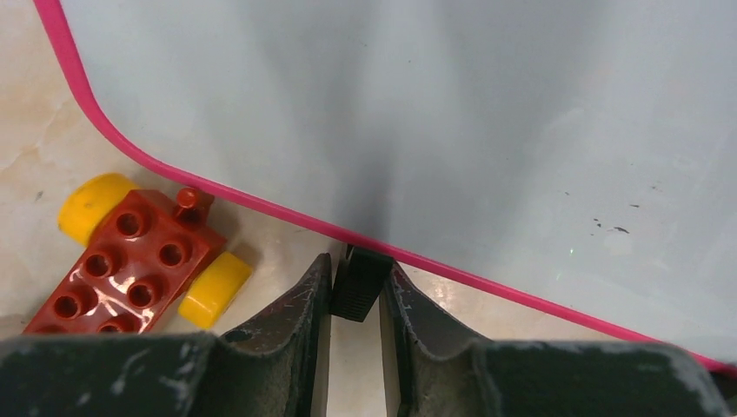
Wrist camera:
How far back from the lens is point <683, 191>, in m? 0.137 m
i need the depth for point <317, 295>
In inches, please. 3.9 in
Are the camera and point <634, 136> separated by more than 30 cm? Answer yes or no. No
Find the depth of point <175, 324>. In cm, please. 14.9 cm
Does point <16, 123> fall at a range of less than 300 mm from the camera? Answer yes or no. Yes
